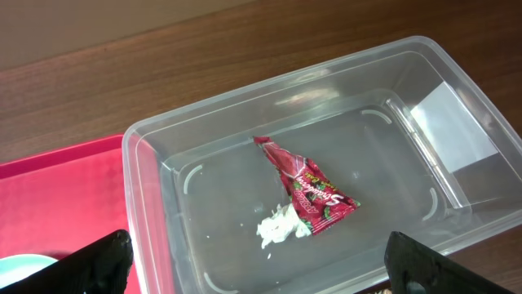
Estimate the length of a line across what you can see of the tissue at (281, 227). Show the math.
Real size ≈ 3.1 cm
Edge pixels: (276, 210), (285, 239)
Size in pixels = √((285 - 276)² + (239 - 210)²) = 30 px
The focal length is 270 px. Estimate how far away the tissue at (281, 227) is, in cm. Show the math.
Depth = focal length · real size / size in pixels = 270 · 3.1 / 30 = 27.9 cm
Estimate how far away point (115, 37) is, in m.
0.417
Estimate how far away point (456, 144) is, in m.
0.273
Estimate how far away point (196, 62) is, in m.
0.395
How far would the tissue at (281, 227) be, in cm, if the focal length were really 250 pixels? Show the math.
Depth = focal length · real size / size in pixels = 250 · 3.1 / 30 = 25.8 cm
